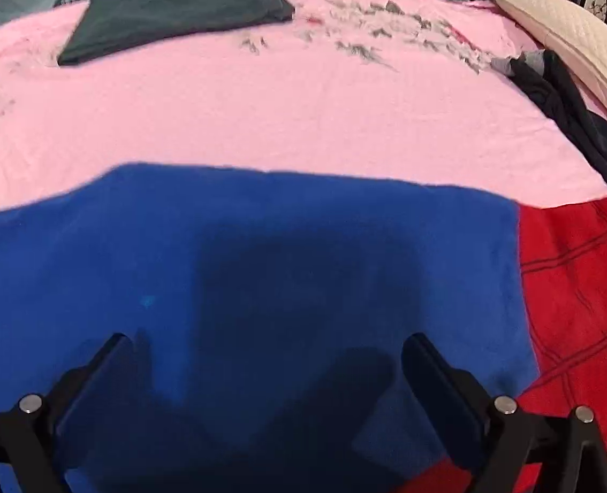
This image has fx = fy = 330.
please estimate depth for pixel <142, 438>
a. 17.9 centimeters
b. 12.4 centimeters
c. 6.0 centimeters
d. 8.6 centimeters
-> d
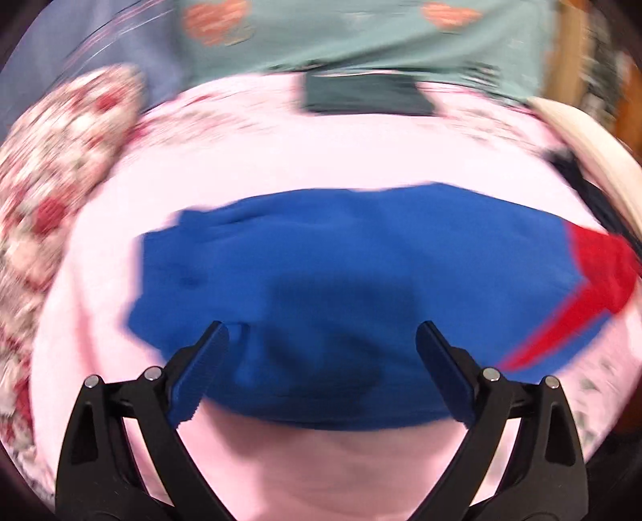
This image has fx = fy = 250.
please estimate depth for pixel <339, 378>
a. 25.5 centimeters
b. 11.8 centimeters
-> b
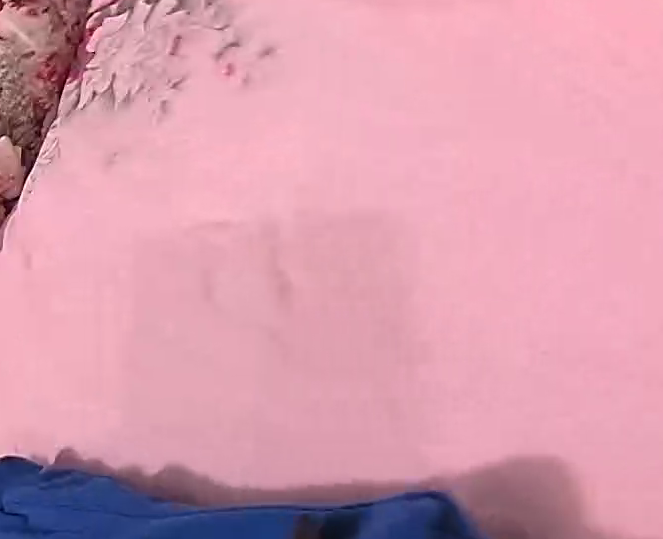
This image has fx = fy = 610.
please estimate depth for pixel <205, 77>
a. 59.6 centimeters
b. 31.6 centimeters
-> b
